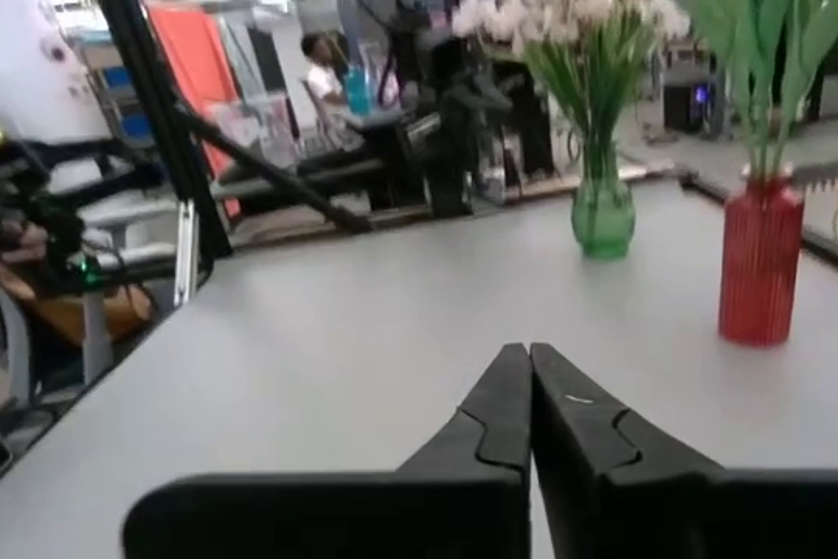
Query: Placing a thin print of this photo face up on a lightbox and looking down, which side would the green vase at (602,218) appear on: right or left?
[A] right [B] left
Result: A
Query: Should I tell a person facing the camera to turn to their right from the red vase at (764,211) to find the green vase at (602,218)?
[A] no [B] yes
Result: B
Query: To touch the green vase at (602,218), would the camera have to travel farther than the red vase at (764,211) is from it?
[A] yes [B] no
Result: A
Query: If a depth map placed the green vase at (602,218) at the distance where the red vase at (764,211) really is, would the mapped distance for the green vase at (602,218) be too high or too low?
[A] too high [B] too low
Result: B
